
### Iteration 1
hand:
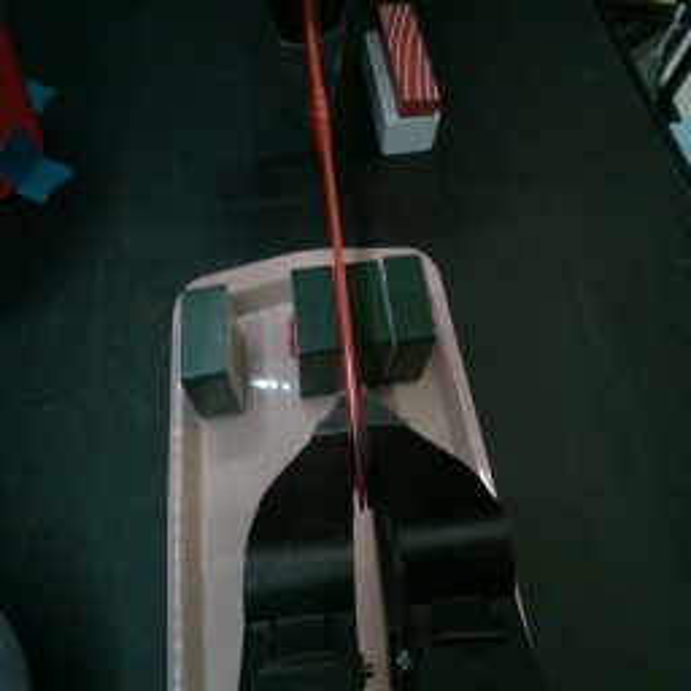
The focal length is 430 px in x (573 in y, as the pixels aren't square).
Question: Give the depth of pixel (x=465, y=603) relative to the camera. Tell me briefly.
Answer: The camera is 73 mm from pixel (x=465, y=603).

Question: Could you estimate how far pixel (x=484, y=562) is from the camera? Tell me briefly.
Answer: About 73 mm.

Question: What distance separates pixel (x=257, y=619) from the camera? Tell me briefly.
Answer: Close to 69 mm.

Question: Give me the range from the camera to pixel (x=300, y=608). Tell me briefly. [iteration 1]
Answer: About 70 mm.


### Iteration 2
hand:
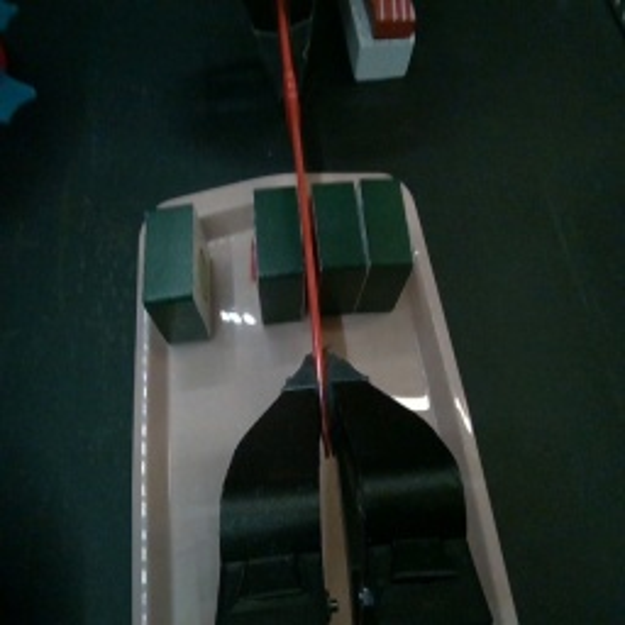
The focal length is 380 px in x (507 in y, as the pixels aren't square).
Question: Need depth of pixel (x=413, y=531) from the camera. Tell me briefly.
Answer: Somewhere near 73 mm.

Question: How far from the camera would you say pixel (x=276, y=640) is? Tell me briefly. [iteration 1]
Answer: Depth: 69 mm.

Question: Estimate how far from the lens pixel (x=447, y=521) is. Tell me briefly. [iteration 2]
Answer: 73 mm.

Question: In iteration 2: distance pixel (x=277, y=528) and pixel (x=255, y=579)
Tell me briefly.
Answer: Roughly 8 mm in a straight line.

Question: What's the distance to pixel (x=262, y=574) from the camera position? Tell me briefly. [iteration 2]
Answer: Pixel (x=262, y=574) sits about 70 mm away.

